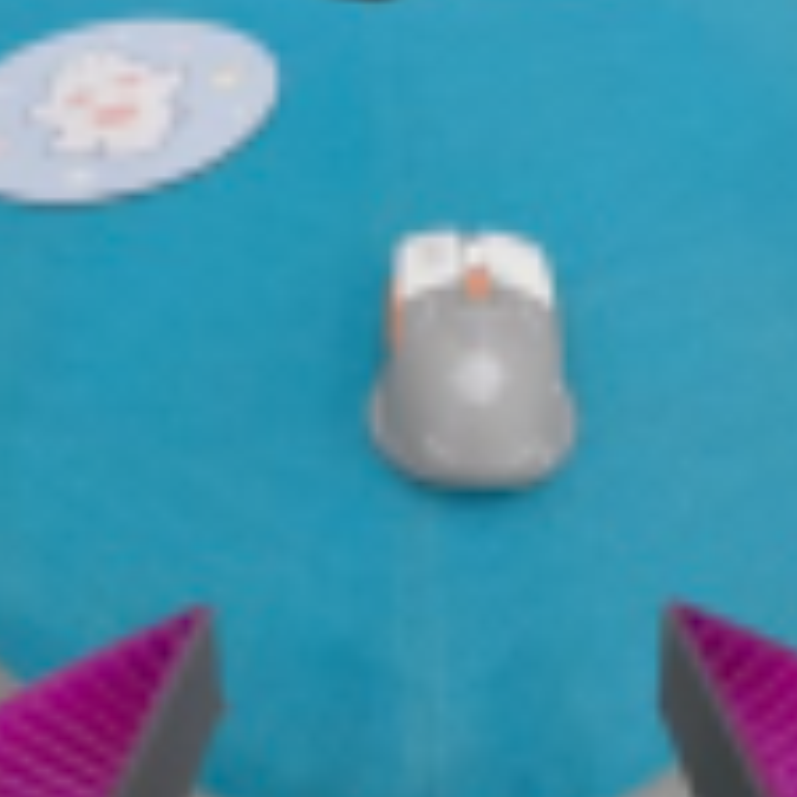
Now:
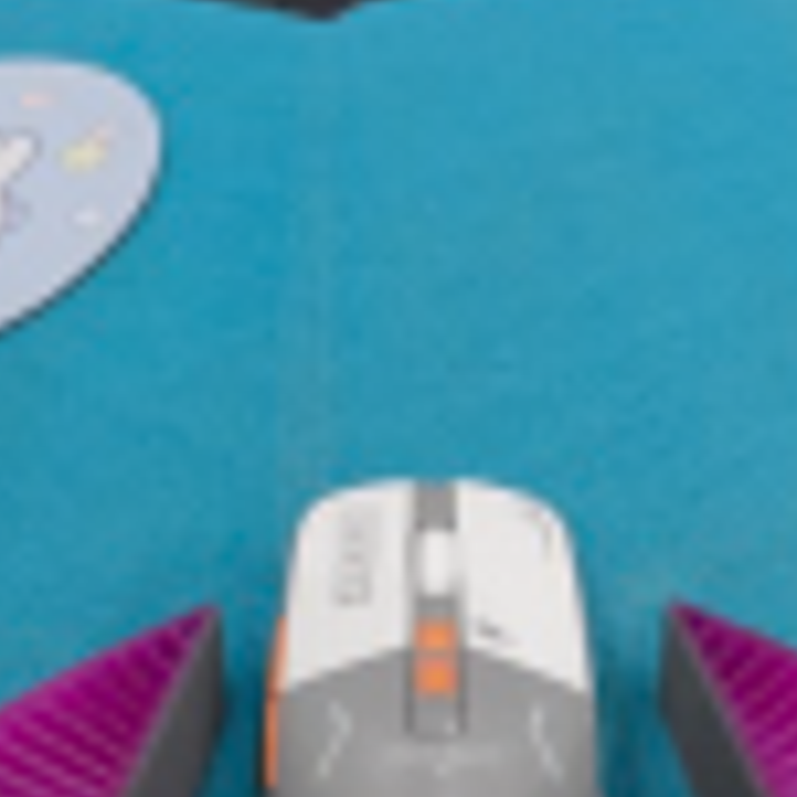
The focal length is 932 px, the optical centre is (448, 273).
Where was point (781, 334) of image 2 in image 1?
[678, 186]
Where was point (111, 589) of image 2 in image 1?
[282, 299]
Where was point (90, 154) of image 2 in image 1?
[228, 80]
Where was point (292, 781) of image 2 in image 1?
[407, 333]
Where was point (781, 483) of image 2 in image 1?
[671, 257]
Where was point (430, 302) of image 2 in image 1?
[461, 163]
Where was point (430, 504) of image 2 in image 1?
[469, 237]
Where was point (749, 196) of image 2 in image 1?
[666, 113]
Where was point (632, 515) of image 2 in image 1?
[581, 266]
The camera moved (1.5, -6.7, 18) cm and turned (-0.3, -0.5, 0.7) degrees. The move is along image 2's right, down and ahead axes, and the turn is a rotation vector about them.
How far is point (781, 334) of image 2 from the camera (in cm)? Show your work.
Same point in image 1: (678, 186)
Lens distortion: too large to triangulate
Depth by eye ≈ 27.9 cm
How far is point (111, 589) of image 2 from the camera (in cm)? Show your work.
Same point in image 1: (282, 299)
Lens distortion: too large to triangulate
Depth by eye ≈ 20.7 cm
